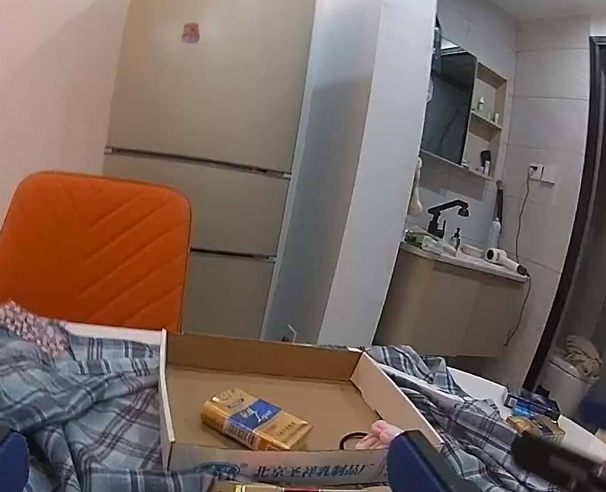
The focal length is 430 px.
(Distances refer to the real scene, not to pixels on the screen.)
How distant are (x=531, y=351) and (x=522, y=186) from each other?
2.800 ft

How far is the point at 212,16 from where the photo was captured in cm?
103.4

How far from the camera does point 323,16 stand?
1.687 metres

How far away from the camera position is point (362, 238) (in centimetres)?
144.5

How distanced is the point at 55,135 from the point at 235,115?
0.755m

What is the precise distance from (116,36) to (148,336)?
135.2 cm

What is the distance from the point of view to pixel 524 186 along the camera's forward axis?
210.3cm

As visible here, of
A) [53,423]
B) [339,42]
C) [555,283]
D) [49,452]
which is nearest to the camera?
[49,452]

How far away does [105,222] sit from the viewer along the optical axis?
26.05 inches

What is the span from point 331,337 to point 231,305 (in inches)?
17.01

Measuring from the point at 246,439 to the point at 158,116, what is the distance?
0.929 m

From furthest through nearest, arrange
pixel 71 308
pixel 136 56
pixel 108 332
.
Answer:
pixel 136 56 > pixel 71 308 > pixel 108 332

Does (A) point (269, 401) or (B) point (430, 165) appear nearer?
(A) point (269, 401)

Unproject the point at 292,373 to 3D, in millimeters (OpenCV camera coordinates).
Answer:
(-10, 145, 473)

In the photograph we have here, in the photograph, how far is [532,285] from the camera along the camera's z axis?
1976 mm

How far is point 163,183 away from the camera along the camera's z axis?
107.3 cm

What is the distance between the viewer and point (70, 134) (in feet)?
4.511

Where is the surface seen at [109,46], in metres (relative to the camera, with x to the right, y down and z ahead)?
(-0.672, -0.784, 1.363)

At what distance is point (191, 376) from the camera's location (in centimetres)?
41.1

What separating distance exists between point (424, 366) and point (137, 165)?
84.4 cm

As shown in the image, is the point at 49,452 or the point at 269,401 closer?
the point at 49,452

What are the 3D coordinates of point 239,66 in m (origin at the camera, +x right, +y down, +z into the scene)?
(-0.150, -0.495, 1.092)

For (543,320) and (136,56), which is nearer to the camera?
(136,56)
